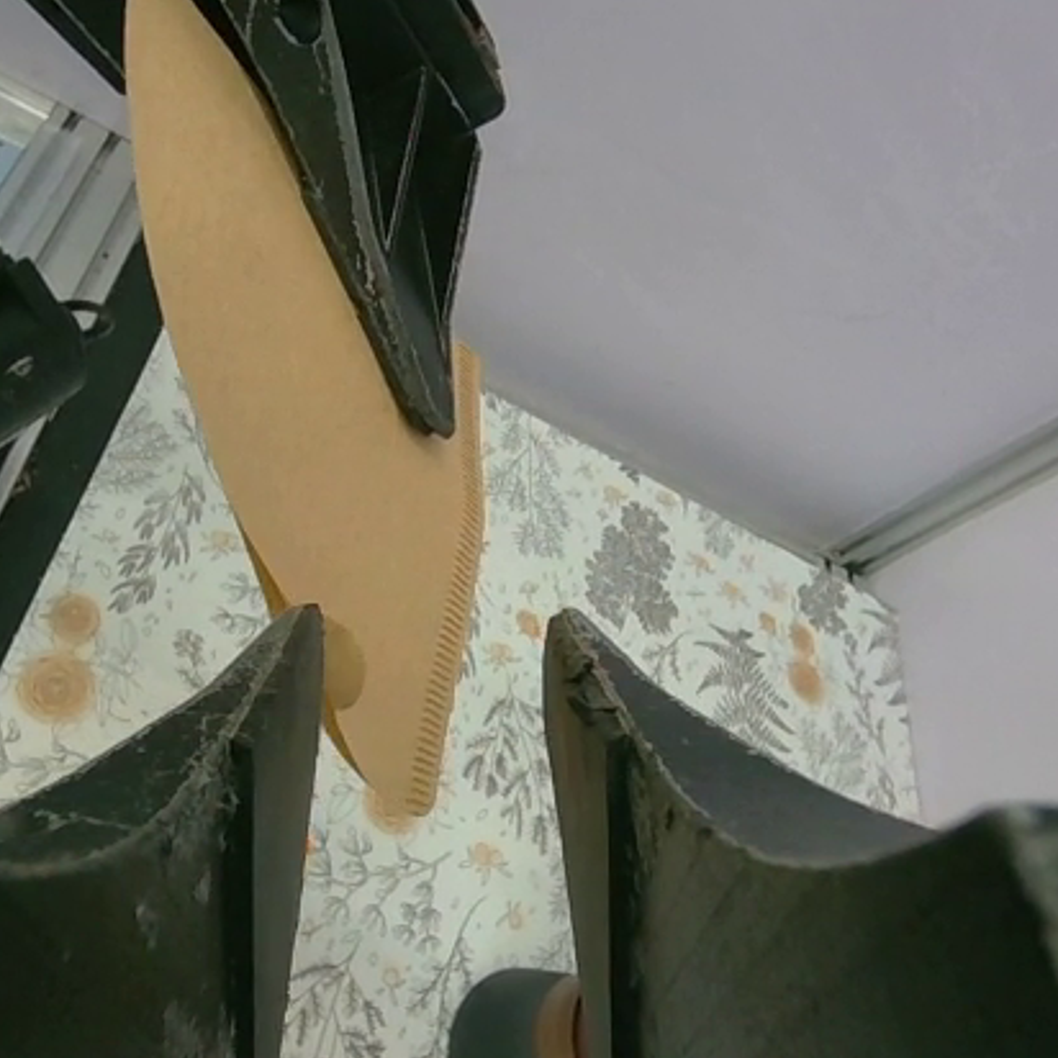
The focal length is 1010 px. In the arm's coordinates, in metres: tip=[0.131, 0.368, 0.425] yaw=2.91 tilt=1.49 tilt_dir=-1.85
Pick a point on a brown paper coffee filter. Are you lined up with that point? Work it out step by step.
Brown paper coffee filter: pixel (360, 509)
Where the gripper would land, going straight down: (358, 689)
Error right in the picture ≈ -0.003 m
Error up in the picture ≈ 0.031 m
Picture right, in the arm's axes = (cos(yaw), sin(yaw)) = (cos(2.91), sin(2.91)) = (-0.973, 0.230)
Picture up, in the arm's axes = (-sin(yaw), cos(yaw)) = (-0.230, -0.973)
Move = error right * picture right + error up * picture up = -0.003 * (-0.973, 0.230) + 0.031 * (-0.230, -0.973) = (-0.004, -0.031) m
Goal = tip + move = (0.131, 0.368) + (-0.004, -0.031) = (0.127, 0.337) m
Distance to move = sqrt((-0.004)^2 + (-0.031)^2) = 0.031 m
Lined up (within 0.02 m)? 0.031 >= 0.02, so no
